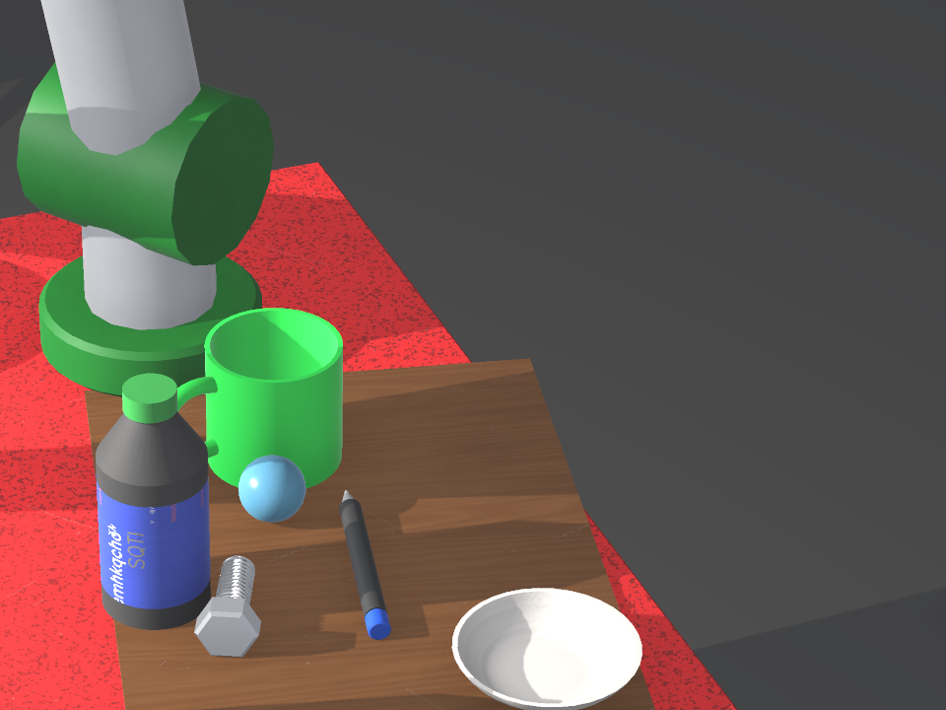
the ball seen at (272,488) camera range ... 1.75 metres
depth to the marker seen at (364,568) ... 1.72 metres
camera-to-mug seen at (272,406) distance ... 1.77 metres
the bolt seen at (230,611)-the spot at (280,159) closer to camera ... The bolt seen at (230,611)
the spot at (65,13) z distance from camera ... 1.74 metres
